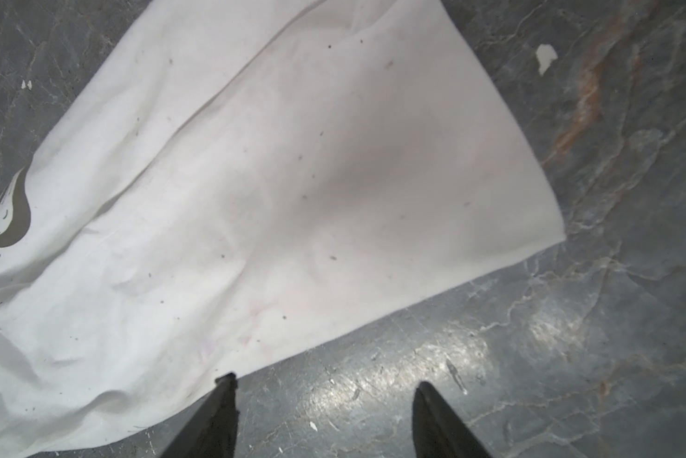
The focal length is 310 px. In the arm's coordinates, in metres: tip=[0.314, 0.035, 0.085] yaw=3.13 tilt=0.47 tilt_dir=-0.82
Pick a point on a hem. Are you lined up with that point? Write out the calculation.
Hem: at (381, 305)
Spot straight below the gripper: (381, 302)
Error right in the image: about -0.001 m
Error up in the image: about -0.002 m
Image right, in the arm's axes = (cos(yaw), sin(yaw)) = (cos(3.13), sin(3.13)) = (-1.000, 0.012)
Image up, in the arm's axes = (-sin(yaw), cos(yaw)) = (-0.012, -1.000)
Move = error right * image right + error up * image up = -0.001 * (-1.000, 0.012) + (-0.002) * (-0.012, -1.000) = (0.001, 0.002) m
Goal = tip + move = (0.314, 0.035) + (0.001, 0.002) = (0.315, 0.037) m
Distance to move = sqrt(0.001^2 + 0.002^2) = 0.002 m
Lined up (within 0.02 m)? 0.002 < 0.02, so yes
